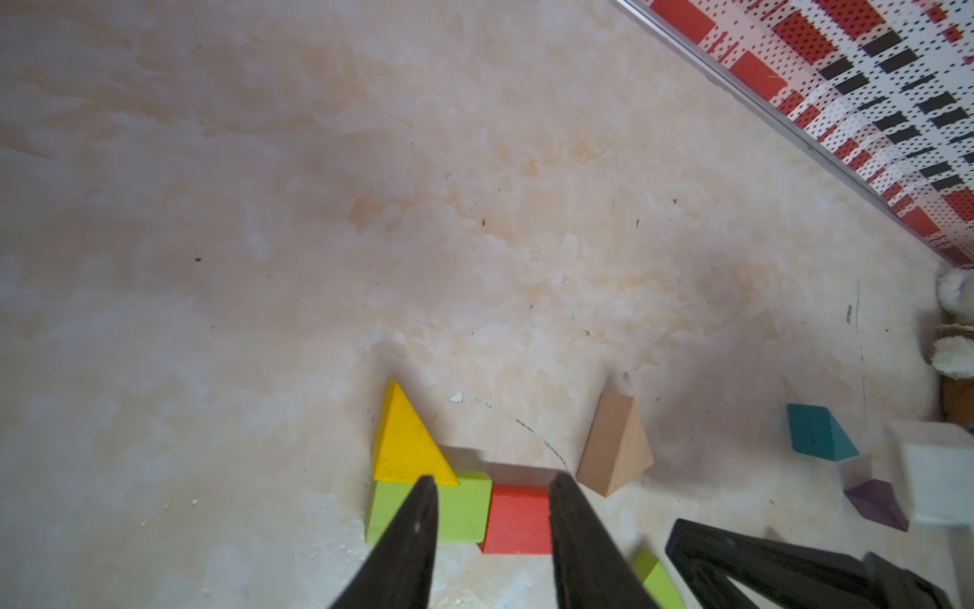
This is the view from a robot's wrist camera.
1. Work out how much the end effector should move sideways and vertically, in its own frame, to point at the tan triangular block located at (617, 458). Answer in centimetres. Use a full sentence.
In the gripper's frame, pointing the fingers straight at the tan triangular block located at (617, 458) calls for a shift of 7.5 centimetres to the right and 8.4 centimetres down.
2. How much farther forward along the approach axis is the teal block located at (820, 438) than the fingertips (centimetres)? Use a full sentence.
The approach-axis offset between the TCP and the teal block located at (820, 438) is 14.5 centimetres.
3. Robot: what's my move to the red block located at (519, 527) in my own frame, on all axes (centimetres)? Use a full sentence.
Relative to the gripper's fingertips, the red block located at (519, 527) is positioned 1.5 centimetres to the right, 10.0 centimetres down and 5.3 centimetres forward.
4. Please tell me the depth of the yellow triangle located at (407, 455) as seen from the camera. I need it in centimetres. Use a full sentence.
From the lens, the yellow triangle located at (407, 455) is about 15.7 centimetres away.
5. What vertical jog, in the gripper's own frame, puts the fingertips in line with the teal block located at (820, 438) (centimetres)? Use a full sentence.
The up/down offset of the teal block located at (820, 438) from the tool axis, in the gripper frame, is 13.8 centimetres down.
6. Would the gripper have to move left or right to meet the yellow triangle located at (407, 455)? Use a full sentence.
Relative to my fingers, the yellow triangle located at (407, 455) is on my left.
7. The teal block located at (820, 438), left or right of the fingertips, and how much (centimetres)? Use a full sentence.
The left/right displacement of the teal block located at (820, 438) relative to the tool tip is 27.6 centimetres to the right.
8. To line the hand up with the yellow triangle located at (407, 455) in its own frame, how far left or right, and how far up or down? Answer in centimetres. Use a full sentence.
To center the yellow triangle located at (407, 455) on the tool axis, the gripper moves 3.9 centimetres to the left and 4.2 centimetres down.
